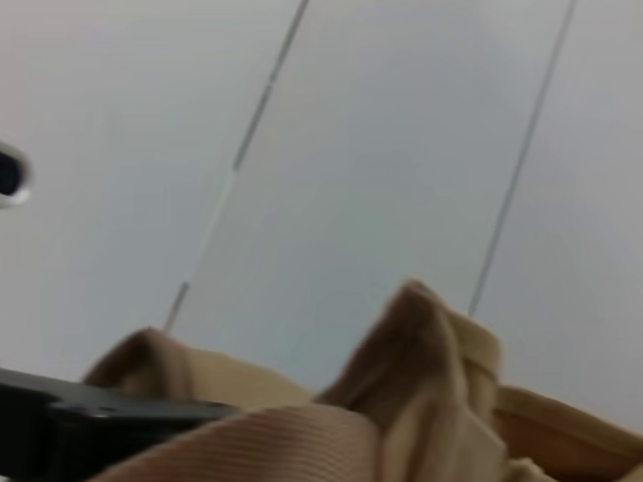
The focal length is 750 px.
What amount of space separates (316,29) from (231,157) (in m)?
0.206

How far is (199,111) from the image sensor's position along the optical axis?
0.926 metres

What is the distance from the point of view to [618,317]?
651mm

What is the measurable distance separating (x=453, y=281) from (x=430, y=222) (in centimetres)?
7.5

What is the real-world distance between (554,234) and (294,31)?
18.61 inches

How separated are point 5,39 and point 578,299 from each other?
60.9 cm

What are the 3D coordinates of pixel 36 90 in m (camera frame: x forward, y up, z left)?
(0.799, 0.154, 0.291)

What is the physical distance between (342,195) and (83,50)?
31.8cm

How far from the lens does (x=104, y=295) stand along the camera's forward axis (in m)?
0.861

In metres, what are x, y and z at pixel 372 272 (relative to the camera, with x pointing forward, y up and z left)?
(0.795, -0.034, -0.054)

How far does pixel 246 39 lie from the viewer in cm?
96.6

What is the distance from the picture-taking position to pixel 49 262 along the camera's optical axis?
2.686 feet

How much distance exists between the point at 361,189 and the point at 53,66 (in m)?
0.348

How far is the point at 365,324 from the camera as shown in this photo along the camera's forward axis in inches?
30.64

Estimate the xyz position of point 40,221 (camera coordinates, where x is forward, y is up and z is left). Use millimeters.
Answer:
(809, 20, 292)

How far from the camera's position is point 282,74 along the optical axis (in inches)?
38.81

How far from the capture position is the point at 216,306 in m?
0.892

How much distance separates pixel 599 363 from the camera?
64.3cm
